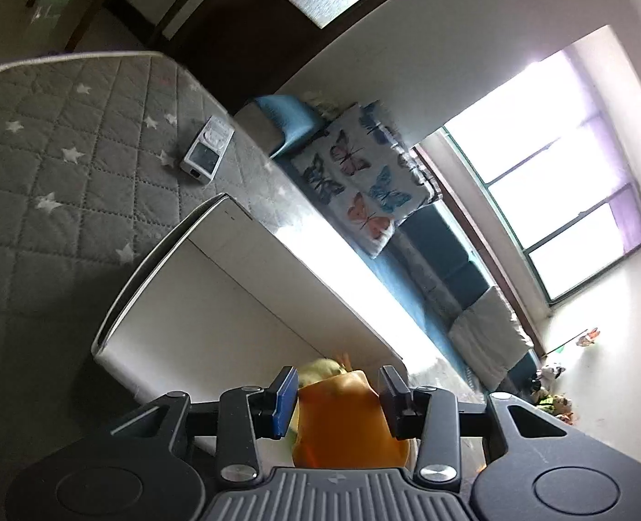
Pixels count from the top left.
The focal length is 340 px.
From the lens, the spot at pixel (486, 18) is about 1.44 metres away.
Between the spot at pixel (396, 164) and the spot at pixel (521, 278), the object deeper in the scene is the spot at pixel (521, 278).
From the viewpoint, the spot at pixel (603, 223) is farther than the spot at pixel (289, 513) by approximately 2.29 metres.
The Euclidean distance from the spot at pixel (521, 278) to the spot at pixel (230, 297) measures 2.95 metres.
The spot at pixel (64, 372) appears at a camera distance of 0.17 metres.
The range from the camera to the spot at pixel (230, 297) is 0.33 metres.
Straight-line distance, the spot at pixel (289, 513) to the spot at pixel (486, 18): 2.24 metres.
